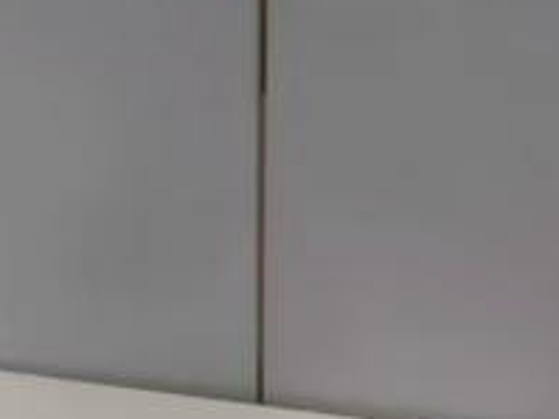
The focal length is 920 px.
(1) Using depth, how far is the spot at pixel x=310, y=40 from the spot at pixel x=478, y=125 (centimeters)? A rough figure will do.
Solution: 7 cm
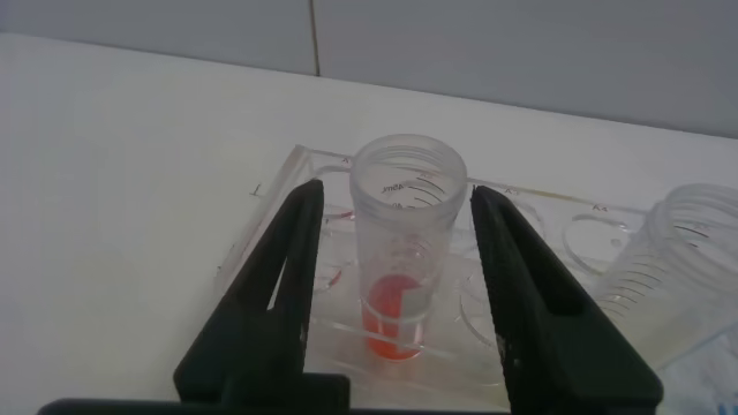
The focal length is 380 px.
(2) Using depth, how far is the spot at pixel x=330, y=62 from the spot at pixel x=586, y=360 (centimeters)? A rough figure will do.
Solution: 33 cm
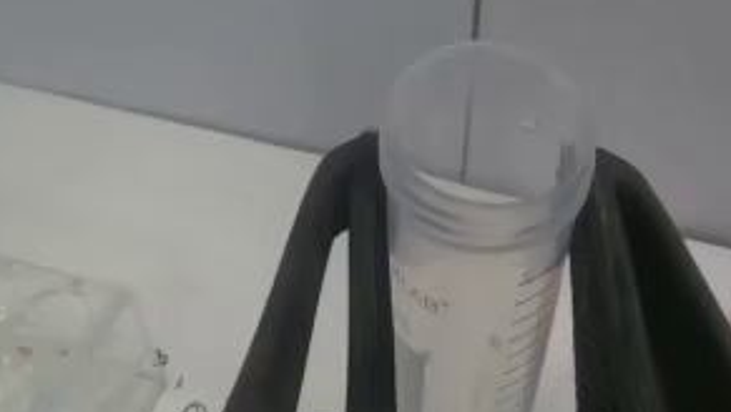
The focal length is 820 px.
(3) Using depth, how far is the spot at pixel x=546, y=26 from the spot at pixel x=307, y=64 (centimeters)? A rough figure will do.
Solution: 14 cm
